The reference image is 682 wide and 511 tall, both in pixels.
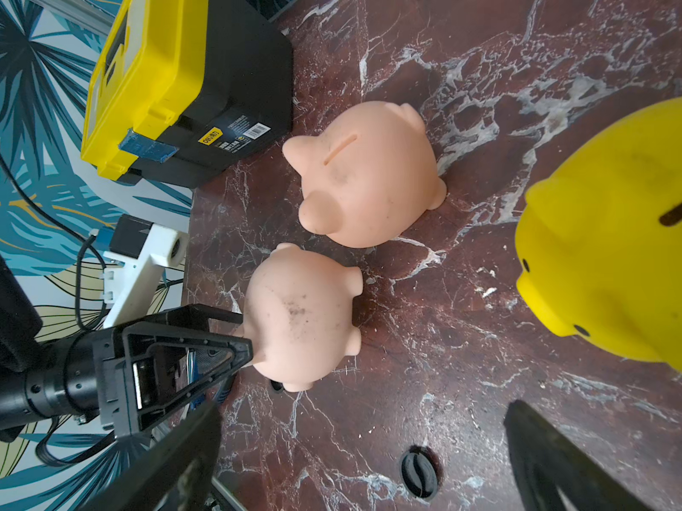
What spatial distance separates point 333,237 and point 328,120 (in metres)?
0.198

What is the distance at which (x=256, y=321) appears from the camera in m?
0.243

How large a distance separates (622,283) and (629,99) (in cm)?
15.3

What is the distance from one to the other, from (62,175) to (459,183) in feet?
2.237

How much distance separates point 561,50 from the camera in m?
0.204

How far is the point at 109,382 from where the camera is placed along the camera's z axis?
0.208 metres

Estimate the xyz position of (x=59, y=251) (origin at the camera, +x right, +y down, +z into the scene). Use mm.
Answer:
(-506, -7, 556)

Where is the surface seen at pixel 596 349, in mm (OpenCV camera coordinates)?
(168, 58, 178)

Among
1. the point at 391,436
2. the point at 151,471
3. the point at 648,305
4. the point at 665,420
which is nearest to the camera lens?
the point at 151,471

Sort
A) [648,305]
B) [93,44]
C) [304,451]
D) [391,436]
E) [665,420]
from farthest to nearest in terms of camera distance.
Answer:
1. [93,44]
2. [304,451]
3. [391,436]
4. [665,420]
5. [648,305]

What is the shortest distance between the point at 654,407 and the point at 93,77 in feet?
2.547

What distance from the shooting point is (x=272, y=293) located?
24.0cm

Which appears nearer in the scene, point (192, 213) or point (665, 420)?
point (665, 420)

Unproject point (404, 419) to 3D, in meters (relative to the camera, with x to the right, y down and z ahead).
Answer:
(0.060, 0.142, 0.266)

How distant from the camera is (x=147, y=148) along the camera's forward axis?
42.8 centimetres

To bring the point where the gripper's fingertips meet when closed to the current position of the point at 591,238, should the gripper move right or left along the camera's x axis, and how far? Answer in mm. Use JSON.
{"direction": "right", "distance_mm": 94}

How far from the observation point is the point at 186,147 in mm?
448

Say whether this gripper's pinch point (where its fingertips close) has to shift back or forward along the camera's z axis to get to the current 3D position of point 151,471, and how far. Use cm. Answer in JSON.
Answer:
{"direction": "back", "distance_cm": 2.5}

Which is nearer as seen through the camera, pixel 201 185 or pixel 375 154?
pixel 375 154

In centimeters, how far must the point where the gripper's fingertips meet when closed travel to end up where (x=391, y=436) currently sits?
21.5

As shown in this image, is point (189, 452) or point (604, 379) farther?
point (604, 379)

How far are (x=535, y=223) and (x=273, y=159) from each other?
39.1cm

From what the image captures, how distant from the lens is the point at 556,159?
0.660 ft

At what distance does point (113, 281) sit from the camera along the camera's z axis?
255 millimetres

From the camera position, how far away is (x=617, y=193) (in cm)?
10.6

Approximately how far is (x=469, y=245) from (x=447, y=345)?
0.272ft

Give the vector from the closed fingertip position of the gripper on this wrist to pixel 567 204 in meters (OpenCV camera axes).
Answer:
(0.086, -0.069, 0.016)
